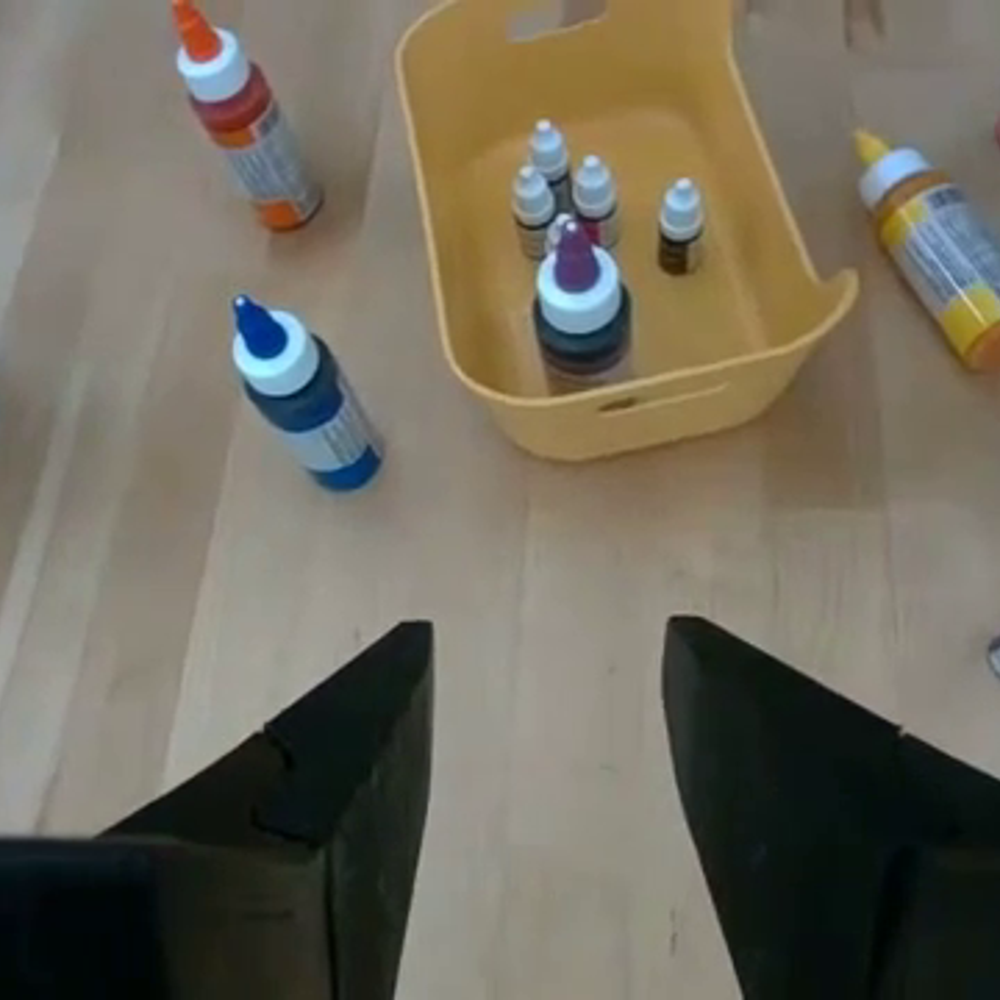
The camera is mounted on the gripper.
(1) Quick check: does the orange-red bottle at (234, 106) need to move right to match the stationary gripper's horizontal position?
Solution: yes
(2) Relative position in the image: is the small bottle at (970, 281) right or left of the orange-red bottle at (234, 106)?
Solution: right
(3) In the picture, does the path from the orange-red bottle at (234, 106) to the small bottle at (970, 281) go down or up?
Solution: down
